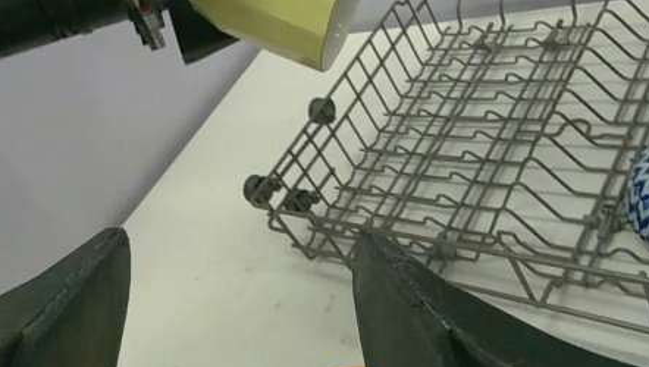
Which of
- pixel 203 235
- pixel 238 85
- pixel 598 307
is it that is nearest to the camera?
pixel 598 307

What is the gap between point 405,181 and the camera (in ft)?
2.232

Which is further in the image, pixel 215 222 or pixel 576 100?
pixel 215 222

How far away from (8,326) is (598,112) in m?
0.619

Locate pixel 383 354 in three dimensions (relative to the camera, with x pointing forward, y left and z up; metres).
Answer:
(0.117, -0.010, -0.030)

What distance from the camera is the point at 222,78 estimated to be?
3.482 feet

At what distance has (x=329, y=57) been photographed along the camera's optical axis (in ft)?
1.394

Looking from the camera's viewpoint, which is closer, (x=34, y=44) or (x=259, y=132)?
(x=34, y=44)

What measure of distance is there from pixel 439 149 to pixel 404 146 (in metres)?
0.045

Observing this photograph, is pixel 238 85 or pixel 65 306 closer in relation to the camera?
pixel 65 306

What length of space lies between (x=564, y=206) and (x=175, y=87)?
2.088 ft

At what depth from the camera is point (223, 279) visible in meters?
0.713

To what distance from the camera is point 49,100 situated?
83.5cm

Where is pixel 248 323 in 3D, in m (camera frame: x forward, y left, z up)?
(0.645, 0.078, -0.141)

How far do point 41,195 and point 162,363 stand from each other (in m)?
0.328

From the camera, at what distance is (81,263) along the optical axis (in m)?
0.113

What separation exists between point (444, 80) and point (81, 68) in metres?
0.495

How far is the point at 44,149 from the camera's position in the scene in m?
0.835

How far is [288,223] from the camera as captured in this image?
724 mm

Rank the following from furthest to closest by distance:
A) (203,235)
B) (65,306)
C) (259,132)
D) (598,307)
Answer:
(259,132)
(203,235)
(598,307)
(65,306)

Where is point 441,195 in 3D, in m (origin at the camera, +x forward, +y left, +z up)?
(0.639, -0.111, -0.012)

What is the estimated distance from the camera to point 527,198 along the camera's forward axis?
0.590 m

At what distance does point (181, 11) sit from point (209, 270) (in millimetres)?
362
